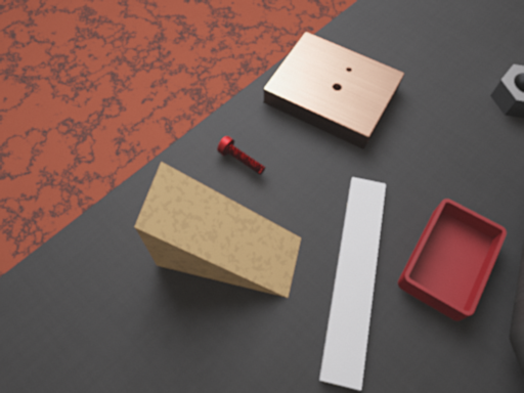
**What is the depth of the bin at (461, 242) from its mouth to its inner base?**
1.5 cm

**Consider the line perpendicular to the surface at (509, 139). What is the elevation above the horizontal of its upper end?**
90 deg

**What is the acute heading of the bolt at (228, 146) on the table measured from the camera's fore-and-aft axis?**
54 deg

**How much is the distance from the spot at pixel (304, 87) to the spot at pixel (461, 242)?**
16.9 cm

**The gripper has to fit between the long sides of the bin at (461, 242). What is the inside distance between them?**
4.3 cm

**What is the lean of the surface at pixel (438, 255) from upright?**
90 deg

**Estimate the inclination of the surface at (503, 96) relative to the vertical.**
0 deg

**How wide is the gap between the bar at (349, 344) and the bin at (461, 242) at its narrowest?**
1.7 cm

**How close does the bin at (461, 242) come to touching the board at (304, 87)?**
7.2 cm

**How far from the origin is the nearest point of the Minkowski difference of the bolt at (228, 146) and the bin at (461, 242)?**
12.4 cm

